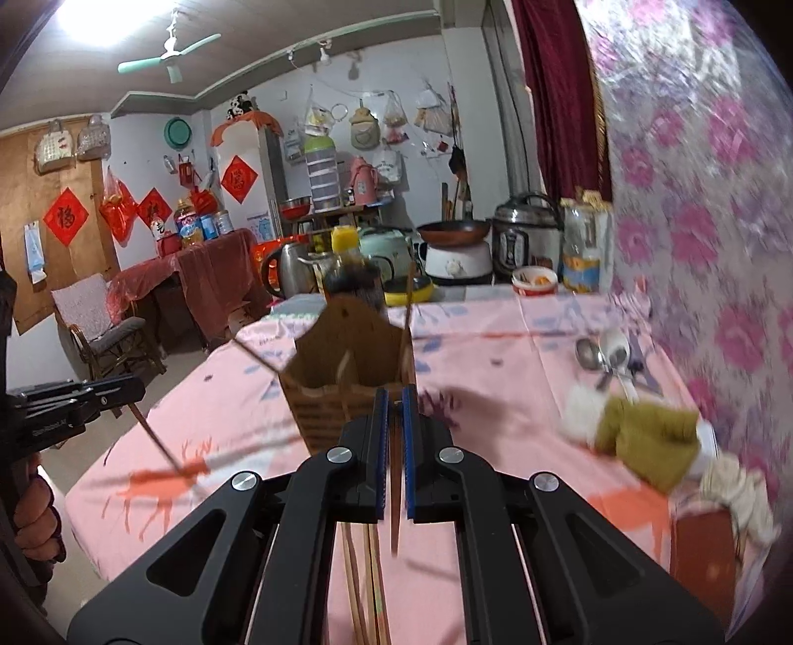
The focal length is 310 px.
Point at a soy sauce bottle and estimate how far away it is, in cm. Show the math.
Position in the image: (353, 276)
Opposite edges: (323, 278), (379, 269)
Size in the image = sqrt((379 - 323)**2 + (278 - 269)**2) = 57 px
Real size ~ 6.8 cm
Depth = focal length * real size / size in the image = 310 * 6.8 / 57 = 37.0 cm
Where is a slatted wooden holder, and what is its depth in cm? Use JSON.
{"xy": [348, 356], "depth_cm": 34.0}
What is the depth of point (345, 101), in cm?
210.0
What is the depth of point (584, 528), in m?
0.046
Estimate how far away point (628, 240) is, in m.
0.515
